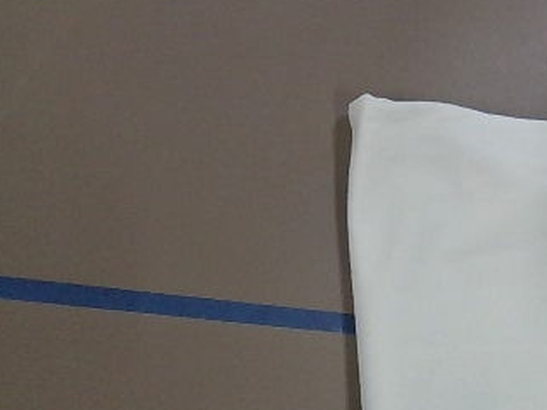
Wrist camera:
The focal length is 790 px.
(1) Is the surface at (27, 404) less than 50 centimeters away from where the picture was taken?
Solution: yep
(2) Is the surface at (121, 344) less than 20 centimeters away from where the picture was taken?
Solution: nope
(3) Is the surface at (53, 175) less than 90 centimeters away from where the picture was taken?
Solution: yep
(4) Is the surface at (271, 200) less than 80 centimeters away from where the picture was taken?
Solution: yep
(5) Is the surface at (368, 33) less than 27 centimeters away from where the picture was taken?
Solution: nope
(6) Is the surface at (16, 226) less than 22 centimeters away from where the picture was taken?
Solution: nope
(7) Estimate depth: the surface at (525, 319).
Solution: 38.1 centimeters
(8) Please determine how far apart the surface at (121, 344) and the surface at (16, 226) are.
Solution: 7.1 centimeters
